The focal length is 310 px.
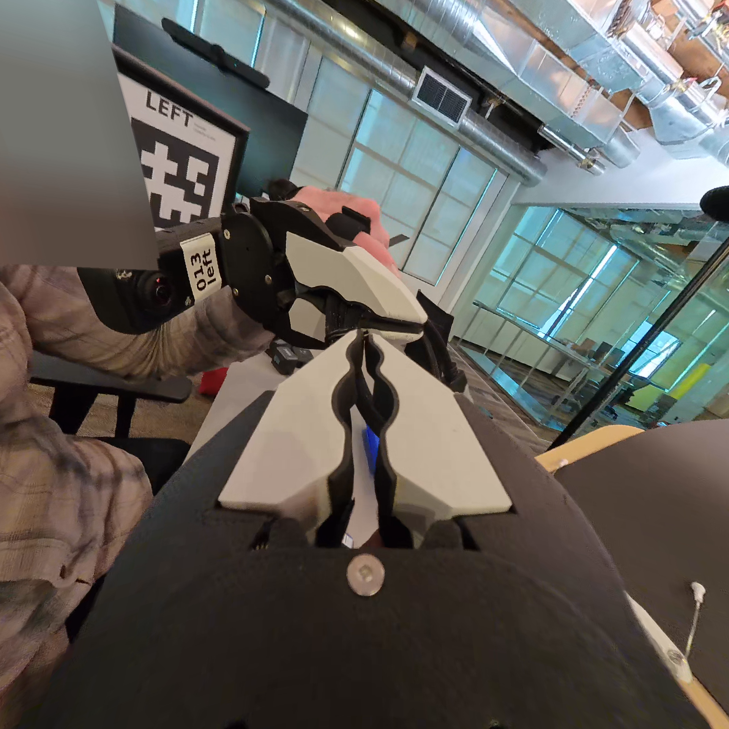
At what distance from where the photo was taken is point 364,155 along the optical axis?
4.611 meters

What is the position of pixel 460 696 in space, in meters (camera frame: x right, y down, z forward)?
(0.012, 0.042, 0.038)

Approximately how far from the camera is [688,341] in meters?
4.681

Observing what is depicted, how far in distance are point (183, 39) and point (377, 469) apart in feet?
13.627

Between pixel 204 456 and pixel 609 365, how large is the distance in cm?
603.9

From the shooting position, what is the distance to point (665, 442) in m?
0.501

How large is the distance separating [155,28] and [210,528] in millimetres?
4330

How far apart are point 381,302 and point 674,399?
22.157ft

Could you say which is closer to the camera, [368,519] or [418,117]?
[368,519]

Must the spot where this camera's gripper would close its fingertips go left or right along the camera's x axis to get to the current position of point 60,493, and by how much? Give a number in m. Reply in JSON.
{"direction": "left", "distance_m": 0.318}

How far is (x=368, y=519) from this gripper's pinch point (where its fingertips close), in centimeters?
47.0

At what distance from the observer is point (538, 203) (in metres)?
4.313

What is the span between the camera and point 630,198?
10.103 ft

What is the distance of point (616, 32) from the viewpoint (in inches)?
77.74

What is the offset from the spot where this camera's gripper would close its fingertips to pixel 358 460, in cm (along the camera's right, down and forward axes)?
(-1.2, 21.9, 49.9)

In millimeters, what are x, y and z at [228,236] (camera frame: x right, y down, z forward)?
(-90, -84, 201)

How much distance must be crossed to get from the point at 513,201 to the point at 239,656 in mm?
5915

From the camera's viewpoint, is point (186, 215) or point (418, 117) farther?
point (418, 117)

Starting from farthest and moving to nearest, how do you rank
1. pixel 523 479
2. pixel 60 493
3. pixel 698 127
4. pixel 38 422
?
pixel 698 127, pixel 38 422, pixel 60 493, pixel 523 479

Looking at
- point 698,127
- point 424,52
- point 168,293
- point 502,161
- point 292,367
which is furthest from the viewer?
point 502,161

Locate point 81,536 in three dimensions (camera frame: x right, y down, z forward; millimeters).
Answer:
(-306, 187, 331)

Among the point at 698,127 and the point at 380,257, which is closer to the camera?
the point at 380,257

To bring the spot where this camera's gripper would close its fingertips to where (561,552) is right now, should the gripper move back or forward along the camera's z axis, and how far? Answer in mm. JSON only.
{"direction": "back", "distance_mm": 96}

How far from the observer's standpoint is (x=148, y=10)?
362.4 centimetres

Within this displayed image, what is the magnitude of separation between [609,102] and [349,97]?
3132 millimetres

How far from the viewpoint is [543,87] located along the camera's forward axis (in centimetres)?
269.0

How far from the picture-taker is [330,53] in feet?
12.989
